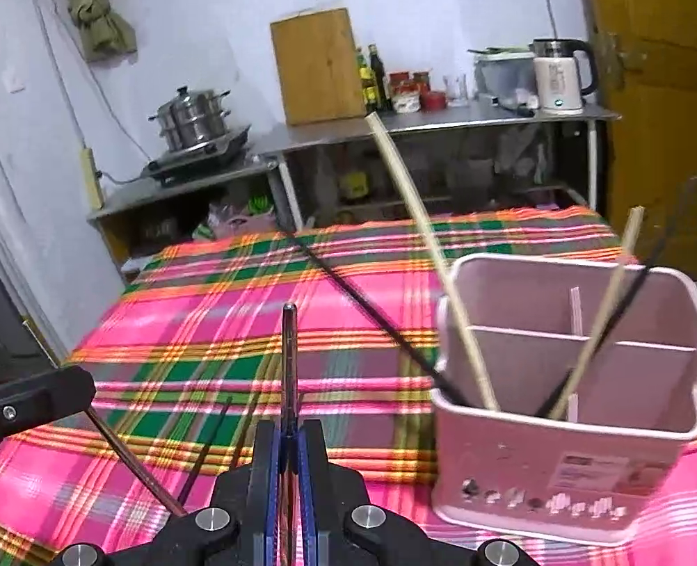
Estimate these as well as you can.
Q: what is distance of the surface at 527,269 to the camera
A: 239 mm
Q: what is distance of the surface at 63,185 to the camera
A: 1201 mm
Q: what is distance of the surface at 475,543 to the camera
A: 223 mm
